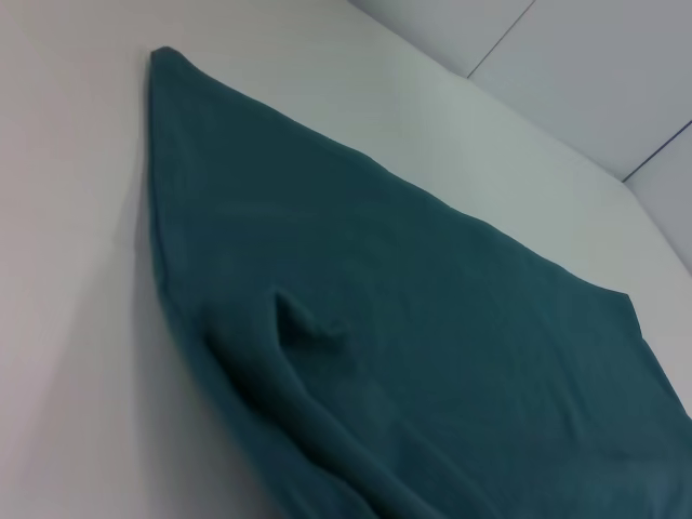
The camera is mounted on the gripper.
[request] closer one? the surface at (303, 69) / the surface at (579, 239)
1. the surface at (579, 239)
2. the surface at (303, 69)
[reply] 2.
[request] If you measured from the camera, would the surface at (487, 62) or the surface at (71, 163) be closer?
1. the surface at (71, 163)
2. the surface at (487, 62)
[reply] 1.
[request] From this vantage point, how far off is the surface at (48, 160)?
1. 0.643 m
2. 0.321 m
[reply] 2.
